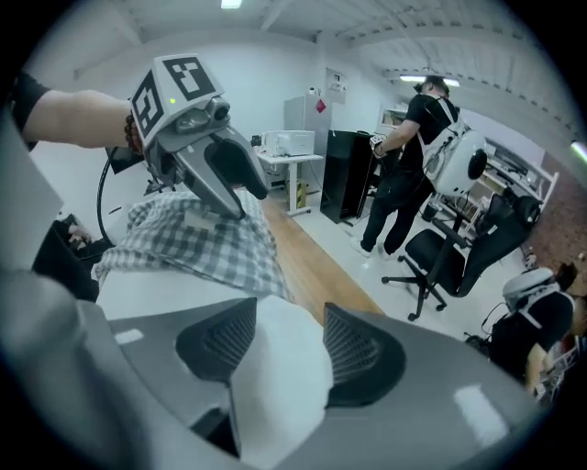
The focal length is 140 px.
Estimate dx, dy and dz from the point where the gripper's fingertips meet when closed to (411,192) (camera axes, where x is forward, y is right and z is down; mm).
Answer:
(660, 813, -302)

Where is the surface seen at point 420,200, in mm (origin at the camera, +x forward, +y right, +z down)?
(808, 940, -210)

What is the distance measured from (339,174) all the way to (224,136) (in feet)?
4.793

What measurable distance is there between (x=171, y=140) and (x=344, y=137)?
4.969ft

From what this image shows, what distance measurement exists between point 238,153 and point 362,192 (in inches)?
67.26

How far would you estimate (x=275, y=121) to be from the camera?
1.888 metres

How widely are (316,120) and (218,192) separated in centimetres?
219.1

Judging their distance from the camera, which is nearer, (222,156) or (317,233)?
(222,156)

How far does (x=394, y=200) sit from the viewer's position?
85.4 cm

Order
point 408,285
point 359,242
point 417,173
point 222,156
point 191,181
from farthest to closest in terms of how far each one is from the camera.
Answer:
point 359,242
point 408,285
point 417,173
point 222,156
point 191,181

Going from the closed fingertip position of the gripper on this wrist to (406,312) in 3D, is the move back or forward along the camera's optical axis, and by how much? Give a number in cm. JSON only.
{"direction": "forward", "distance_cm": 67.4}

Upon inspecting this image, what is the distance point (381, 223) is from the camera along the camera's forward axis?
1036 millimetres

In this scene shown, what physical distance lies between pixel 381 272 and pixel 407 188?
28.62 inches

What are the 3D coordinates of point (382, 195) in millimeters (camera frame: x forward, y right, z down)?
(907, 663, -242)

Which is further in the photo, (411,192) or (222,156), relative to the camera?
(411,192)

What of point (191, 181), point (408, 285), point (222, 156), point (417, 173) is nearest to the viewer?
point (191, 181)

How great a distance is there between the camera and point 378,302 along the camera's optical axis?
35.03 inches

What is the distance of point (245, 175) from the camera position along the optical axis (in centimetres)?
20.6

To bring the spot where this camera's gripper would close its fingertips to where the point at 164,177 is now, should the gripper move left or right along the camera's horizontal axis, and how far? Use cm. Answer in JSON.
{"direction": "left", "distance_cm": 16.2}

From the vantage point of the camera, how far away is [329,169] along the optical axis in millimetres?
1511

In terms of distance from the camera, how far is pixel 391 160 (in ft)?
5.004

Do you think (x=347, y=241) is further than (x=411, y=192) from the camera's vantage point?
Yes

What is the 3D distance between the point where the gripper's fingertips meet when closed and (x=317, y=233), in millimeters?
1448

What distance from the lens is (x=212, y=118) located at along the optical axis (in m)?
0.139

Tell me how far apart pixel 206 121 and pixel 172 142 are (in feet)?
0.170

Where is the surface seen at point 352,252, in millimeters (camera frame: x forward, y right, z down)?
(1295, 593, 228)

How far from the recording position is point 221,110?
0.141 m
